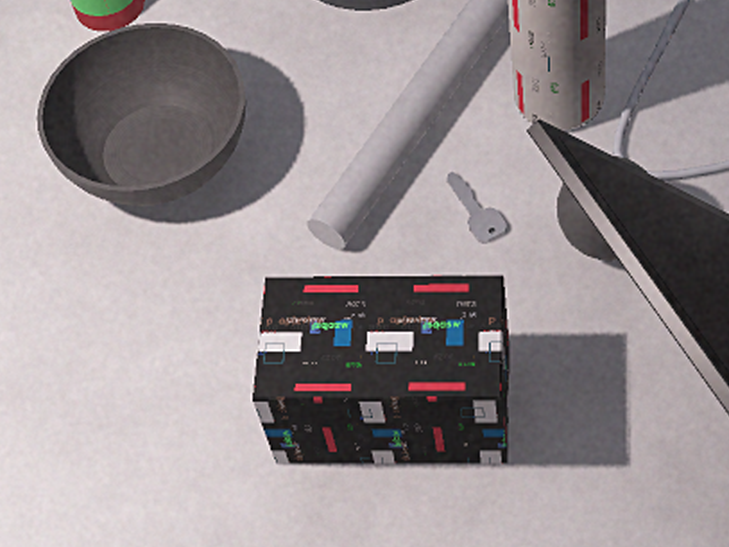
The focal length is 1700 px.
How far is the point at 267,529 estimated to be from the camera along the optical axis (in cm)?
86.9

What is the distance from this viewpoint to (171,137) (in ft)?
3.284

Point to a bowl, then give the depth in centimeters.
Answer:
(144, 113), 101.1 centimeters

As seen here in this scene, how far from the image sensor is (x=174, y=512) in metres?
0.880

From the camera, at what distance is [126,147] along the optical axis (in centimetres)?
100.1

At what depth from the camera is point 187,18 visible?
1.052 metres

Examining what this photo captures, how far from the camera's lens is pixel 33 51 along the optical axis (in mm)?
1052

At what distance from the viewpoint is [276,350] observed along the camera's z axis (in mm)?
837

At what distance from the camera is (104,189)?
933 millimetres
